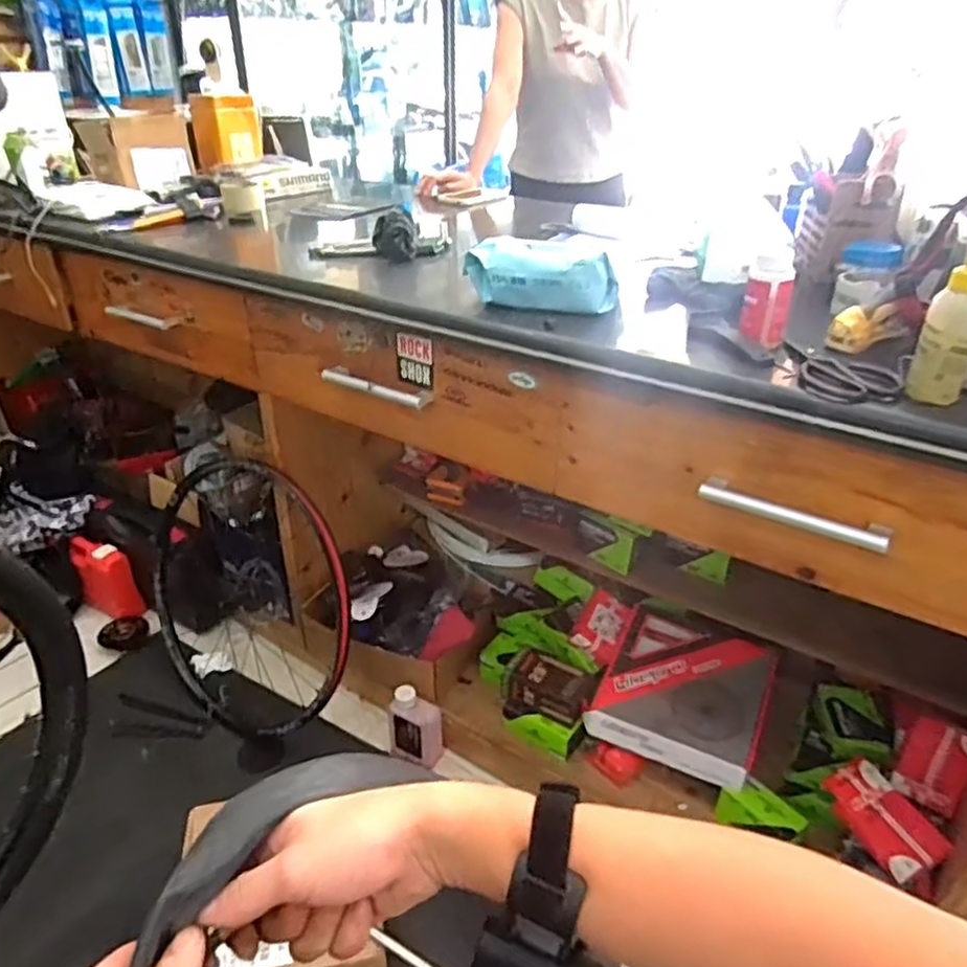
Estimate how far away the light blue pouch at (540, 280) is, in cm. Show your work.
Opposite edges: (464, 272), (615, 272)
True span ≈ 18.3 cm
Apparent span = 615 − 464 = 151 px
Focal length ≈ 710 px
Distance from the camera = focal length × true span / apparent span = 710 × 18.3 / 151 = 86.0 cm
